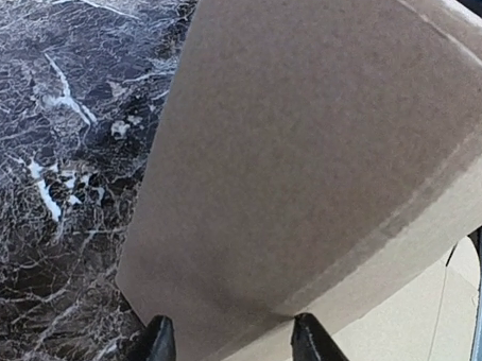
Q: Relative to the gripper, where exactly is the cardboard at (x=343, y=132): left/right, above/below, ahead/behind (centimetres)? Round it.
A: Right: 2 cm / up: 6 cm / forward: 0 cm
